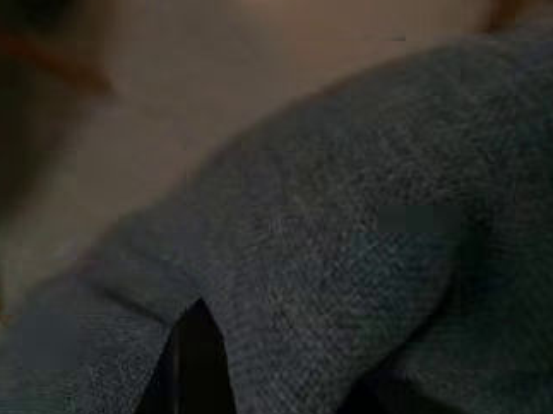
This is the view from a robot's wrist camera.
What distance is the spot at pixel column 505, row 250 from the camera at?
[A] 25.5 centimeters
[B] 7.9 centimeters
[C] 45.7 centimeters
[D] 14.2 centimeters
[B] 7.9 centimeters
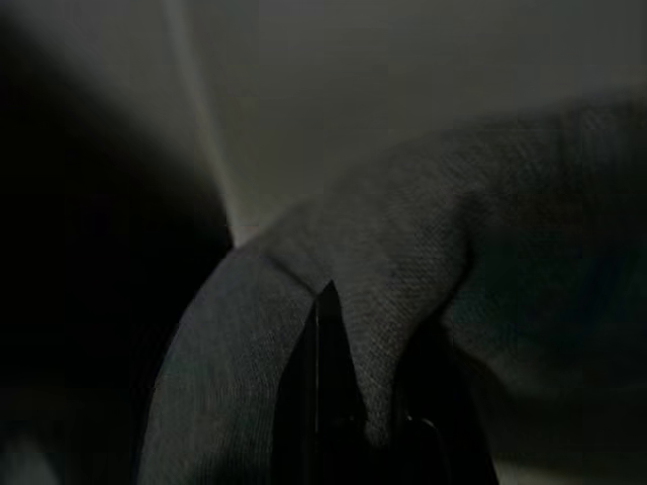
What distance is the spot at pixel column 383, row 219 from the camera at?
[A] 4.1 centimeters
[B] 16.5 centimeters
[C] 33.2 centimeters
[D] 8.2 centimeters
[D] 8.2 centimeters
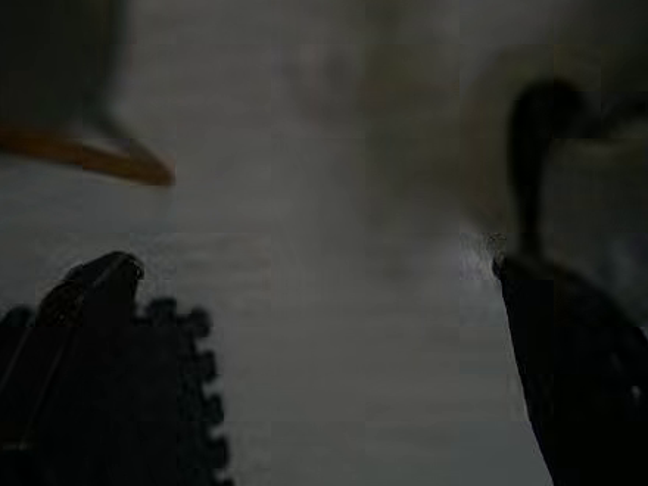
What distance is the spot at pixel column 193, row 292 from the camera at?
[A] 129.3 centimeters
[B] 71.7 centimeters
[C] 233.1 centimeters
[B] 71.7 centimeters
